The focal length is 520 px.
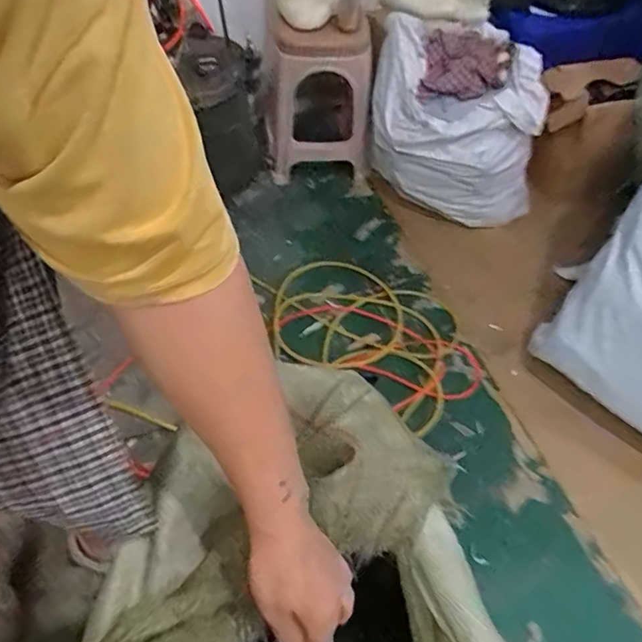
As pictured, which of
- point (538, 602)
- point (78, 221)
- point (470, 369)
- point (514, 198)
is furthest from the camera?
point (514, 198)

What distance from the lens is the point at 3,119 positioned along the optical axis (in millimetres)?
191

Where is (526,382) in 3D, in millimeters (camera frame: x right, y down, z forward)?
(534, 160, 1355)

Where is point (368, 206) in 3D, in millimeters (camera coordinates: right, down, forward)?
(153, -368, 1677)

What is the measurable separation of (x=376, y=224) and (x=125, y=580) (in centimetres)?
131.0

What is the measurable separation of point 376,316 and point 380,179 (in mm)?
627

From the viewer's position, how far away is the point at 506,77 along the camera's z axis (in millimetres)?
1389

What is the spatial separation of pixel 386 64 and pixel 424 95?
152 mm

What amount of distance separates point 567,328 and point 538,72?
2.274ft

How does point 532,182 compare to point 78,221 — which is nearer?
point 78,221

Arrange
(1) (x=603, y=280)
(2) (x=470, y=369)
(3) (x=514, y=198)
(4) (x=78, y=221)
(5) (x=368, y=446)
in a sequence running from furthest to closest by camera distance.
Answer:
1. (3) (x=514, y=198)
2. (2) (x=470, y=369)
3. (1) (x=603, y=280)
4. (5) (x=368, y=446)
5. (4) (x=78, y=221)

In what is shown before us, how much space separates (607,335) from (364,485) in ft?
3.10

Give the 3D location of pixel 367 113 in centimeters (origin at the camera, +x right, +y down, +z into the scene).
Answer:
(13.6, -60.9, 153.0)

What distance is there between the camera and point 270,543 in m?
0.39

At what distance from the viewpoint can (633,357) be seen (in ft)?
3.90

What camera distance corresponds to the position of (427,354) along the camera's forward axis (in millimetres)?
1333

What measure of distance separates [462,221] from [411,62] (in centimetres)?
47.6

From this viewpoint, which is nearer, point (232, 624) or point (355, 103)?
point (232, 624)

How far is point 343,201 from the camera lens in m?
1.70

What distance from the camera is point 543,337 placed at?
4.410 ft

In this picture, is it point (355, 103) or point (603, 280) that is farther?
point (355, 103)

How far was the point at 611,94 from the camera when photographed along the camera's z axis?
5.423 feet

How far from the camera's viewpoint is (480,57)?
143.1 cm
